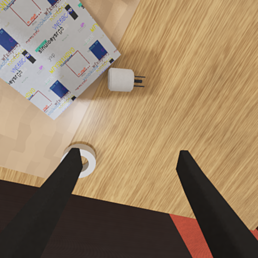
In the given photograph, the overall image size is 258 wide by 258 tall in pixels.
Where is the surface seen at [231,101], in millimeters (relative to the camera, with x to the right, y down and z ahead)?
(196, -53, 278)

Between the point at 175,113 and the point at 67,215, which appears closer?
the point at 175,113

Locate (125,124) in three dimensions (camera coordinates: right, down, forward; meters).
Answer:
(-0.006, -0.007, 0.246)

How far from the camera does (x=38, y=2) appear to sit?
0.156 metres

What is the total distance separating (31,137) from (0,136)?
0.128 feet

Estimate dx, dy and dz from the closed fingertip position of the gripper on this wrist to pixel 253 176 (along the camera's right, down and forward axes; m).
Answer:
(0.324, 0.101, 0.264)

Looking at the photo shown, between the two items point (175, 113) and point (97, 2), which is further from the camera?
point (175, 113)

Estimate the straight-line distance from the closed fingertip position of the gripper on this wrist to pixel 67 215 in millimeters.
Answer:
564

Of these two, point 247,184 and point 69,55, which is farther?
point 247,184

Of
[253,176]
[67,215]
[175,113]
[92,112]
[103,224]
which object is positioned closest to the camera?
[92,112]

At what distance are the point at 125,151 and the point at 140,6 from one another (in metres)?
0.218

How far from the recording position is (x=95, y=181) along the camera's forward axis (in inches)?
10.74

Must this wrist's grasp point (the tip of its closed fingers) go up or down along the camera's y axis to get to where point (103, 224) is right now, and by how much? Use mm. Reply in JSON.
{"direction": "down", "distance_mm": 352}

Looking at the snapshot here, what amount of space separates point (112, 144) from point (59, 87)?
0.399 feet

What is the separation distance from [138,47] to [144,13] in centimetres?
4.2

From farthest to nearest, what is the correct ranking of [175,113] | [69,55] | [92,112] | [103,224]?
1. [103,224]
2. [175,113]
3. [92,112]
4. [69,55]

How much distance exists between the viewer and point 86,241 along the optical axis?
1.594 feet

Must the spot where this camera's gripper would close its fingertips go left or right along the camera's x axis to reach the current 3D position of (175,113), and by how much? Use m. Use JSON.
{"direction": "right", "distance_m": 0.083}

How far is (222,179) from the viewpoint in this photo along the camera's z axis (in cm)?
35.2

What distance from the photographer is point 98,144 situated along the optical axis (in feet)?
0.813

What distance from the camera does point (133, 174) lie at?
28.6cm

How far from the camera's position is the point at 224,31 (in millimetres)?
228

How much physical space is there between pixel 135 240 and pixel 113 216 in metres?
0.122

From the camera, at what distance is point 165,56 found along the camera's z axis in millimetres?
222

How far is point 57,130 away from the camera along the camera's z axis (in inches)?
8.80

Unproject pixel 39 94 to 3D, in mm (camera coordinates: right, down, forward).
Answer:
(-115, -44, 187)

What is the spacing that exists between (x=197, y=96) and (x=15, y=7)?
273 millimetres
